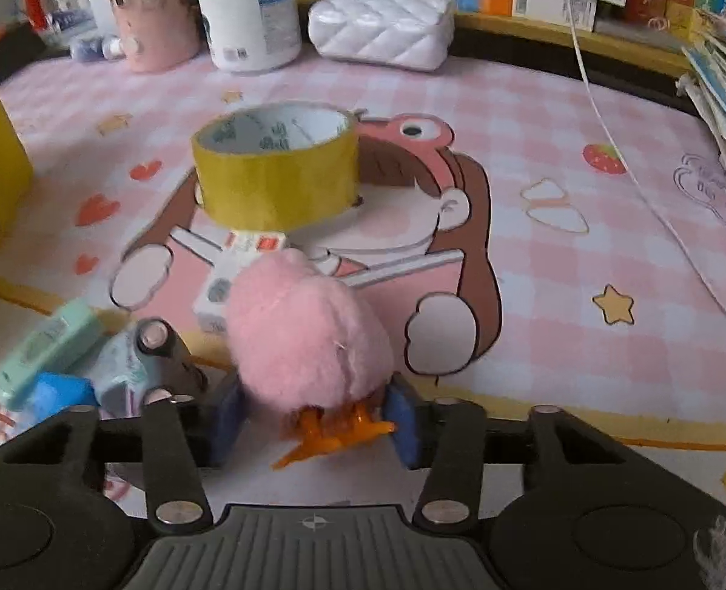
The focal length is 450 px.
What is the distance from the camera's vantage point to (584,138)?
0.311m

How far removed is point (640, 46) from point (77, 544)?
1.780 ft

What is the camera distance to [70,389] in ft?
0.528

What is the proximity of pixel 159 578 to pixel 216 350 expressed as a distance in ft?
0.544

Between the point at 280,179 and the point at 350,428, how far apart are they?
136 mm

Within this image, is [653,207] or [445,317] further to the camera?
[653,207]

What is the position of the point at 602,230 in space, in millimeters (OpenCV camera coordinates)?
(148, -37, 247)

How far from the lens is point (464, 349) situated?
0.661 feet

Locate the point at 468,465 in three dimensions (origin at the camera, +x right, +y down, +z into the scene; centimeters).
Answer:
(1.9, 2.9, 7.3)

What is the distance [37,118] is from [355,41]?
0.353 metres

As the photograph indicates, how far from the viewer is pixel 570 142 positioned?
0.305 metres

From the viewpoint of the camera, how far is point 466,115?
0.325m

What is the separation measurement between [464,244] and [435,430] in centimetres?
15.8

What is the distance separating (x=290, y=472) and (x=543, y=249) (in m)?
0.174

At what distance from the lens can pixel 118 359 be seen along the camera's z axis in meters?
0.153

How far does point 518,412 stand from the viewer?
0.594ft

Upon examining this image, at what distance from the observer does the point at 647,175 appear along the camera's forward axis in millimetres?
284

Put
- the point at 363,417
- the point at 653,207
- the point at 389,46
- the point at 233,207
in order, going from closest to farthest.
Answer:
the point at 363,417, the point at 233,207, the point at 653,207, the point at 389,46

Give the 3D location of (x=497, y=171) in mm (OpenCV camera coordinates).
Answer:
(90, -80, 281)

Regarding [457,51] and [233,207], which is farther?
[457,51]

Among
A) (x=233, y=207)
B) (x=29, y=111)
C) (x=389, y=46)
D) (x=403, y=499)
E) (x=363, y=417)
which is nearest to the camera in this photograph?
(x=363, y=417)

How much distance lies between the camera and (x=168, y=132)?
32.3 centimetres

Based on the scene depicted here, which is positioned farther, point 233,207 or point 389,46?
point 389,46
